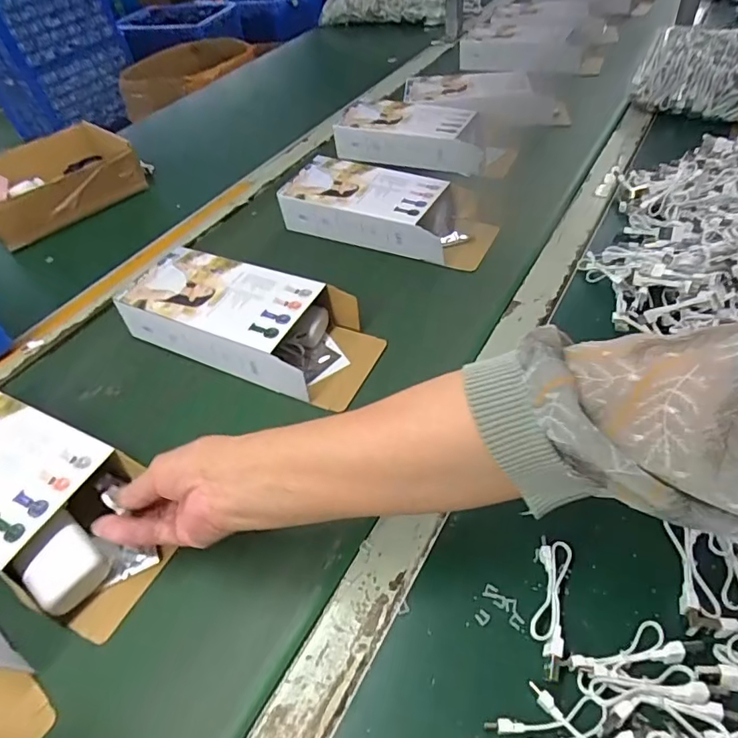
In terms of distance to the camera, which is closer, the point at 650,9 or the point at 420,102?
the point at 420,102

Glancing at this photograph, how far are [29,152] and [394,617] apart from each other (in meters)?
0.857

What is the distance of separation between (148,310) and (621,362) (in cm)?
41.4

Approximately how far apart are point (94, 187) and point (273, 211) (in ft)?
0.879

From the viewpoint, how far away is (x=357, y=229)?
1.893ft

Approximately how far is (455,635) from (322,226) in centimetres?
45.9

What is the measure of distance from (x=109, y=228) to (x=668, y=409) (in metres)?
0.765

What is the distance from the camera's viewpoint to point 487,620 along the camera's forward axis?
0.317 metres

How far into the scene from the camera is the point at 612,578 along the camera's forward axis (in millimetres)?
325

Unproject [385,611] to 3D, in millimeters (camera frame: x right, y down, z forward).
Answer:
(11, 157, 332)

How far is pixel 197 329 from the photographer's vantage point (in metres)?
0.464

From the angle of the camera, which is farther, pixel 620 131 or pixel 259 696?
pixel 620 131

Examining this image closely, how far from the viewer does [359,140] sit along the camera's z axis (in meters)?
0.704

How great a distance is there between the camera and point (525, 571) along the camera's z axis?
33.3 cm

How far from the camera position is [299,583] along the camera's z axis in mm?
385

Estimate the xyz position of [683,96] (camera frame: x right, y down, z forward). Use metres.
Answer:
(0.443, -0.383, 0.681)

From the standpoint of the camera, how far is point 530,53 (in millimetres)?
854

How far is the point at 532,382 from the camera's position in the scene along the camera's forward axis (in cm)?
25.4

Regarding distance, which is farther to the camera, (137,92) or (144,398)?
(137,92)

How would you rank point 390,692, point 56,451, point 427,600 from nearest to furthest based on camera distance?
point 390,692, point 427,600, point 56,451

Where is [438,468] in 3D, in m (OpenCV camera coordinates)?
(0.038, 0.054, 0.273)

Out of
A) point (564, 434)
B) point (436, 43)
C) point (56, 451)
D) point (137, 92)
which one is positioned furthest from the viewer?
point (137, 92)

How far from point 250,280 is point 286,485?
0.874 ft
